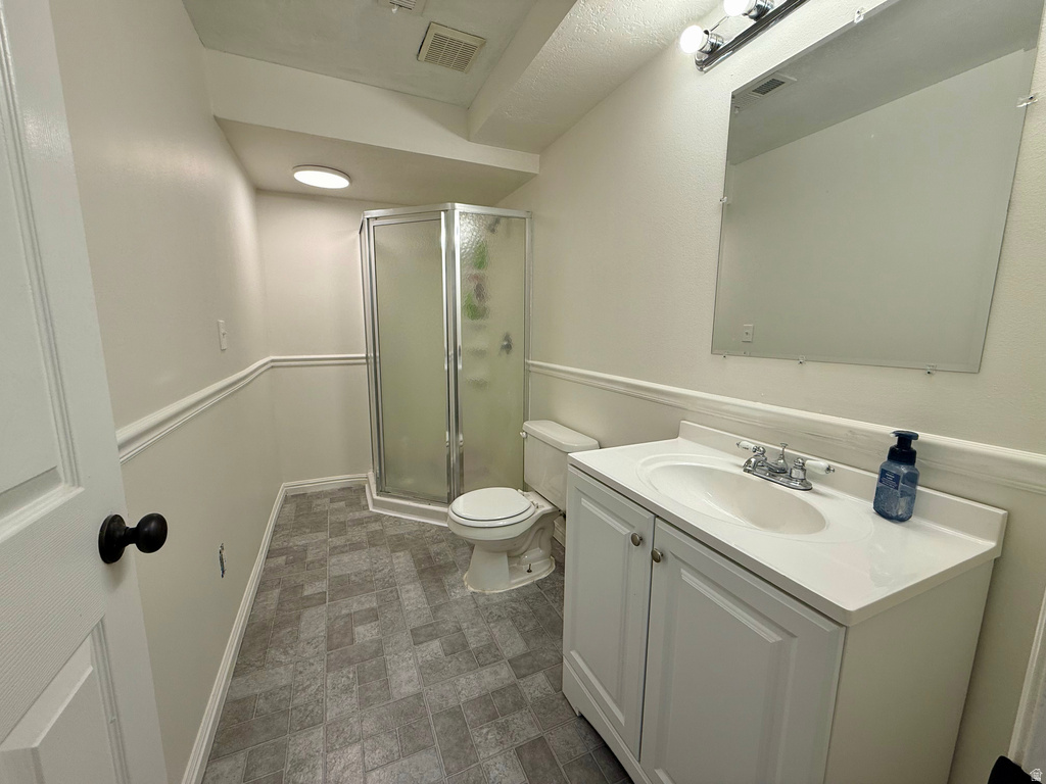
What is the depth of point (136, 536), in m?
0.580
